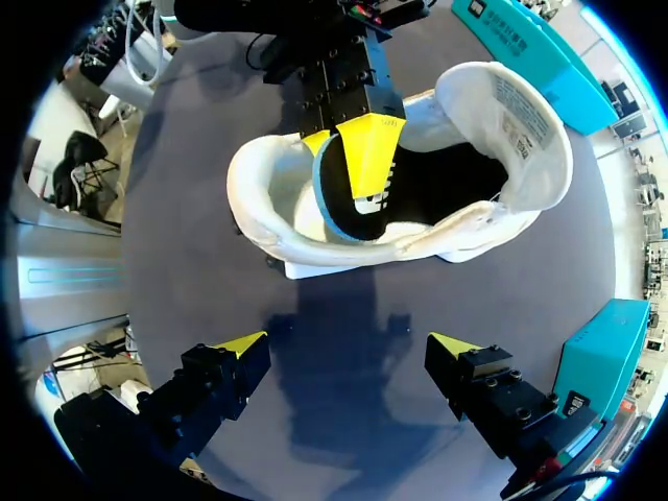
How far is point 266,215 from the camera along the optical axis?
0.281ft

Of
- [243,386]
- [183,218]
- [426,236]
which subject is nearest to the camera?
[243,386]

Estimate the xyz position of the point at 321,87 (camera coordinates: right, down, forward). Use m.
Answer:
(-0.015, -0.093, 0.093)

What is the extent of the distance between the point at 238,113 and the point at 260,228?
211mm

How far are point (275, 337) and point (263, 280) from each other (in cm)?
5.6

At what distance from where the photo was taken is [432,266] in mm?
198

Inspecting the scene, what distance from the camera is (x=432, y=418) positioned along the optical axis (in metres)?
0.194

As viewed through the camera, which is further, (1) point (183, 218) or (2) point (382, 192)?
(1) point (183, 218)

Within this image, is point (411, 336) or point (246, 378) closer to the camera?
point (246, 378)

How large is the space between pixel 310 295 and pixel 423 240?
0.398 feet

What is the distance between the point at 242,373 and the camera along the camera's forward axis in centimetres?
7.3

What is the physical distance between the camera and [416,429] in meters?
0.193

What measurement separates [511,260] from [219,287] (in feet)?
1.039

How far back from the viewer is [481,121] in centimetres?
8.3

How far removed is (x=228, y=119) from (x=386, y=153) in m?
0.219

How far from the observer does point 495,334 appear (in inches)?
7.86

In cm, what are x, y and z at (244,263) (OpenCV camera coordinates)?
(-9.8, 0.7, 19.1)

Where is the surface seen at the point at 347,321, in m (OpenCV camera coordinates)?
(-0.002, 0.059, 0.194)

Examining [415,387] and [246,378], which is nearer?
[246,378]

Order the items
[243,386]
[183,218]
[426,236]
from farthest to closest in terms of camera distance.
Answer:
[183,218]
[426,236]
[243,386]

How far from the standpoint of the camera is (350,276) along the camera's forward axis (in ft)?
0.639

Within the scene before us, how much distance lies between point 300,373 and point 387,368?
8.6cm

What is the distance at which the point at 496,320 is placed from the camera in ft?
0.656
